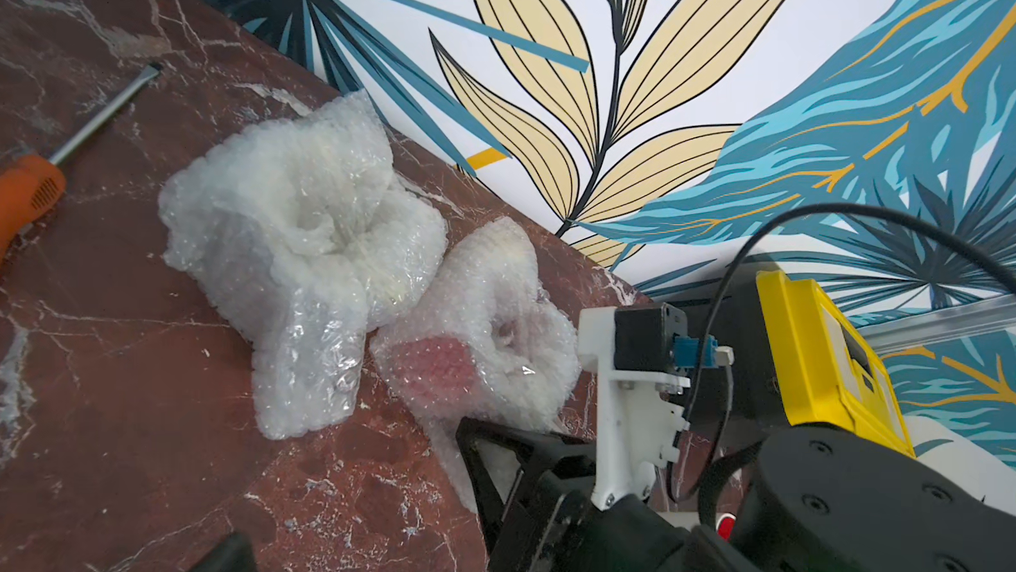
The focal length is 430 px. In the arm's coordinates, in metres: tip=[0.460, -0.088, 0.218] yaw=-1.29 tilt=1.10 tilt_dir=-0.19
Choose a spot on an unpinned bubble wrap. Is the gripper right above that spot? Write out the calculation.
Unpinned bubble wrap: pixel (304, 240)
Where the gripper would land: (223, 532)
Gap right in the picture ≈ -0.018 m (measured in the arm's xy plane; from this camera angle, the point appears right of the landing spot)
Gap up in the picture ≈ 0.109 m
Picture right, in the arm's axes = (cos(yaw), sin(yaw)) = (cos(-1.29), sin(-1.29)) = (0.277, -0.961)
Picture up, in the arm's axes = (-sin(yaw), cos(yaw)) = (0.961, 0.277)
Move = gap right × picture right + gap up × picture up = -0.018 × (0.277, -0.961) + 0.109 × (0.961, 0.277) = (0.100, 0.047) m
New position = tip + move = (0.460, -0.088) + (0.100, 0.047) = (0.560, -0.041) m
Length of the move = √(0.100² + 0.047²) = 0.110 m
Lined up (within 0.02 m)? 0.110 ≥ 0.02, so no
